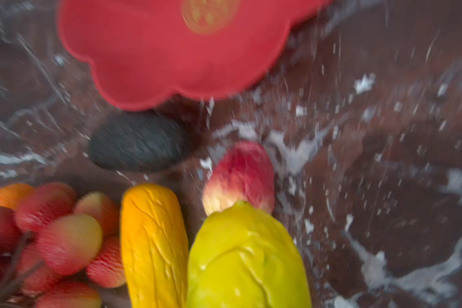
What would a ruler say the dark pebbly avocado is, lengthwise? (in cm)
I'd put the dark pebbly avocado at 8.3 cm.
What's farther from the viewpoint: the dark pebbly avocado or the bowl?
That's the bowl.
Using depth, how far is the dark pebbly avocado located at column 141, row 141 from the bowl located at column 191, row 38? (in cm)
That's roughly 11.9 cm.
